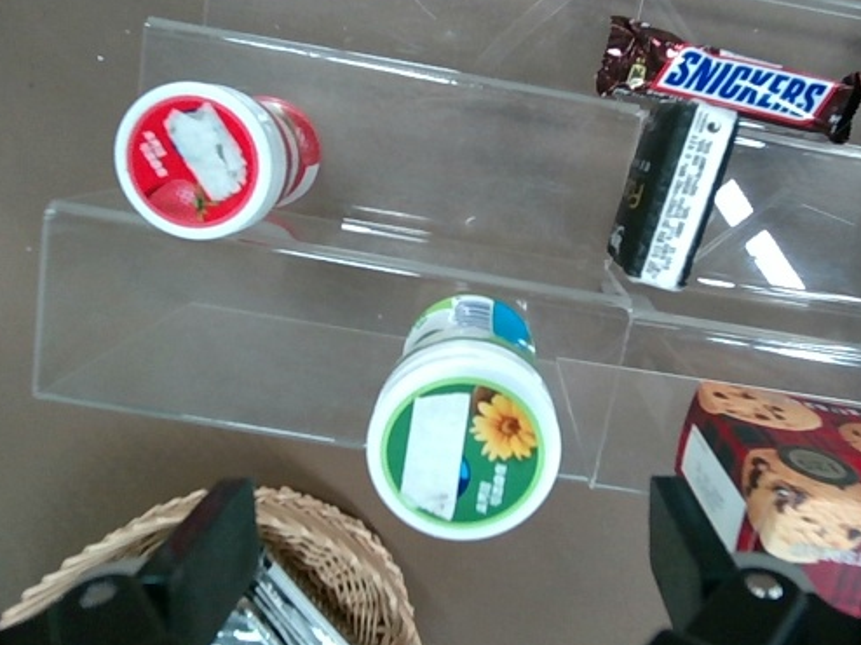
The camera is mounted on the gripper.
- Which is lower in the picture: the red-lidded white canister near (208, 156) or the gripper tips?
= the gripper tips
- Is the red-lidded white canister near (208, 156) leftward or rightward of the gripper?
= left
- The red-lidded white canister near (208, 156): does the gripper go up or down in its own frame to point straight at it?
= up
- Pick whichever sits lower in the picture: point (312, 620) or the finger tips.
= point (312, 620)
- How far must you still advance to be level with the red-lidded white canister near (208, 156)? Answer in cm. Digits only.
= 8.4
